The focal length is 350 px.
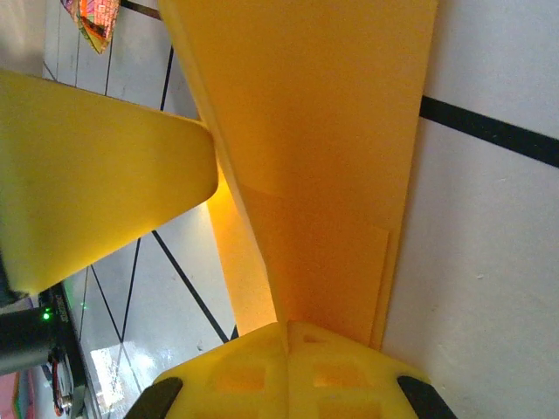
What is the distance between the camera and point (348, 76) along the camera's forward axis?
7.4cm

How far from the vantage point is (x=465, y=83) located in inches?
2.52

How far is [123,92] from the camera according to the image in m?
0.213

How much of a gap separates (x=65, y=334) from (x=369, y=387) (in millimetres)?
394

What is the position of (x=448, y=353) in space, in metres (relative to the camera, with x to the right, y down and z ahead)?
(0.034, 0.028, 0.068)

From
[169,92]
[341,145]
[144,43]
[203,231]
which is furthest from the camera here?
[144,43]

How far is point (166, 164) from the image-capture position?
0.209 ft

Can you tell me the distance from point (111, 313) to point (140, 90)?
160 mm

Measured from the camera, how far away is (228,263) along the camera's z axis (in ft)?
0.399

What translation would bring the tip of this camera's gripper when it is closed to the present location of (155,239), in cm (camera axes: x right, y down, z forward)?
(-6.8, -2.0, 8.9)

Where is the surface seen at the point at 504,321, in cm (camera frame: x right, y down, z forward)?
(4.0, 1.9, 6.1)

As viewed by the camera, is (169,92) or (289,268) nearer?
(289,268)

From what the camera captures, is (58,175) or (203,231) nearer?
(58,175)

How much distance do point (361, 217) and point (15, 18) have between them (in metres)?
0.610

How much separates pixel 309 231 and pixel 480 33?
0.171 ft

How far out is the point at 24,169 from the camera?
0.049m

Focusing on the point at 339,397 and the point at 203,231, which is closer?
the point at 339,397

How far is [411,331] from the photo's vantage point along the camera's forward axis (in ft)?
0.242

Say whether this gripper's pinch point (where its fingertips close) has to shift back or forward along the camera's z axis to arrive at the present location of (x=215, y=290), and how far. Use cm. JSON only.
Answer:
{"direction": "forward", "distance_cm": 4.3}

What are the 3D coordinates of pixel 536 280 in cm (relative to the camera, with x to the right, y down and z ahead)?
(4.3, 1.1, 5.7)

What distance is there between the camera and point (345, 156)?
78mm

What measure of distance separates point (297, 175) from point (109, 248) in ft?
0.142

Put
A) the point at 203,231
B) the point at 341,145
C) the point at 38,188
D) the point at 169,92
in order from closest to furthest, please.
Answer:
1. the point at 38,188
2. the point at 341,145
3. the point at 203,231
4. the point at 169,92

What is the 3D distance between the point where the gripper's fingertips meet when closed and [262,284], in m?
0.019

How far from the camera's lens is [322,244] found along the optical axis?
0.084 m

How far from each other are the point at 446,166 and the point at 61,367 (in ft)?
1.456

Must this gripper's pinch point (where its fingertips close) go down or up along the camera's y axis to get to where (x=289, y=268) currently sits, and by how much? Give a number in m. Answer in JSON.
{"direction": "up", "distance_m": 0.020}
